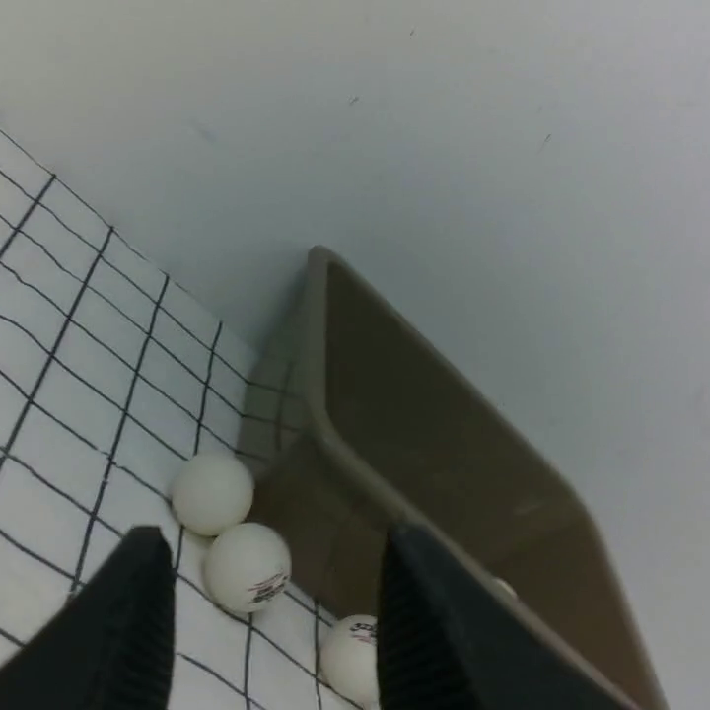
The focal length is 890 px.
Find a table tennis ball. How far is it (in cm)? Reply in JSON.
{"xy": [248, 555], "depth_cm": 41.0}
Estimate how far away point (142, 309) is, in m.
0.552
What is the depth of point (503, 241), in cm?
55.5
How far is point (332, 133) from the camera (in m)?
0.532
